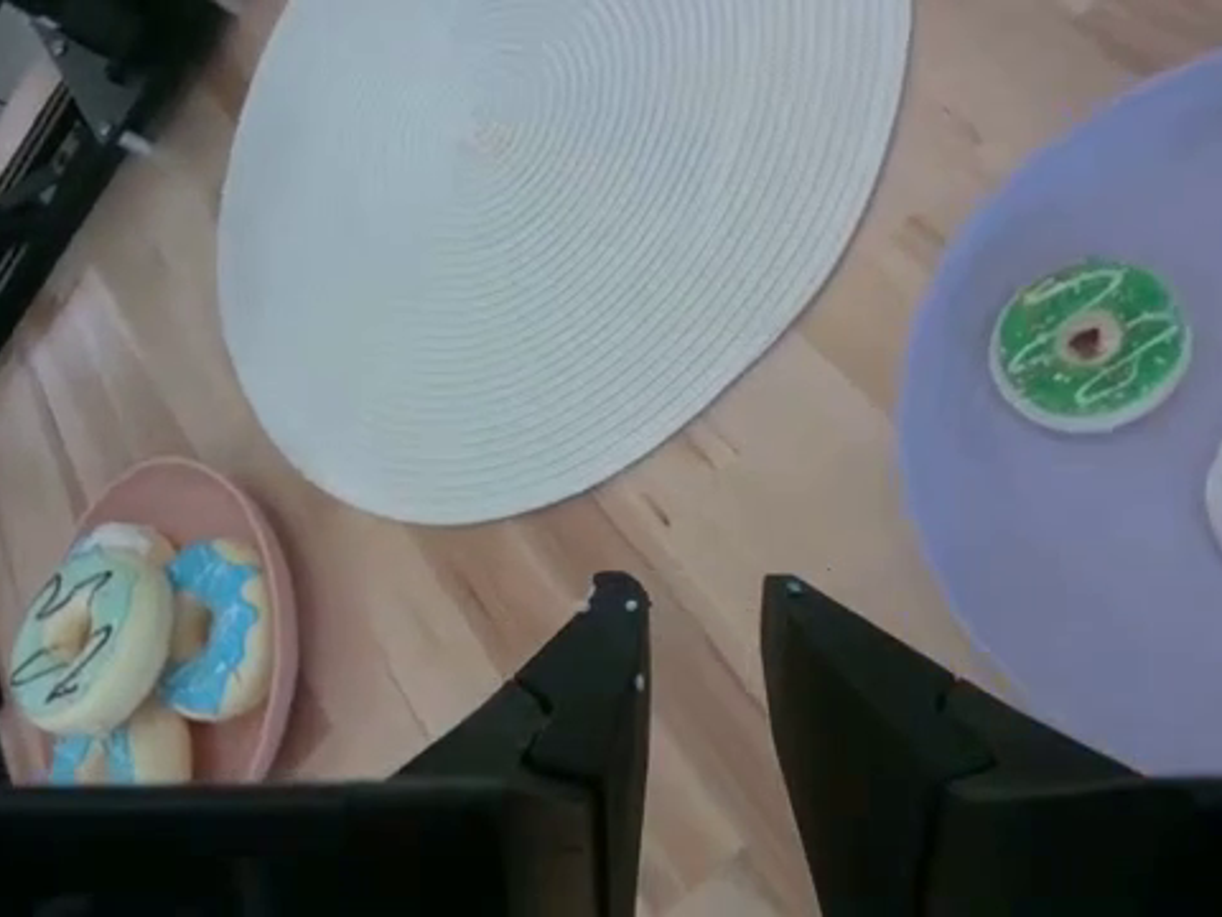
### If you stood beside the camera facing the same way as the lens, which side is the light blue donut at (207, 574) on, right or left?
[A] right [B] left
B

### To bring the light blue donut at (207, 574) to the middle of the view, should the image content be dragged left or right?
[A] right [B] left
A

